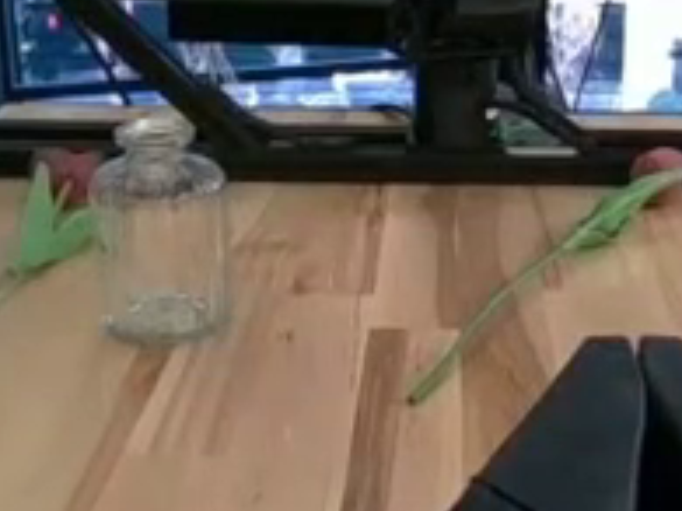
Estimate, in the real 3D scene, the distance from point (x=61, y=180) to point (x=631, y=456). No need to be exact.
About 67 centimetres
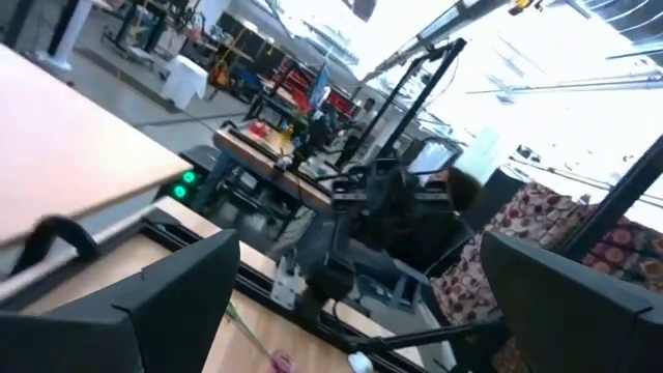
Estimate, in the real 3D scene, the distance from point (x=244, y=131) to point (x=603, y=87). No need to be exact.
About 339 centimetres
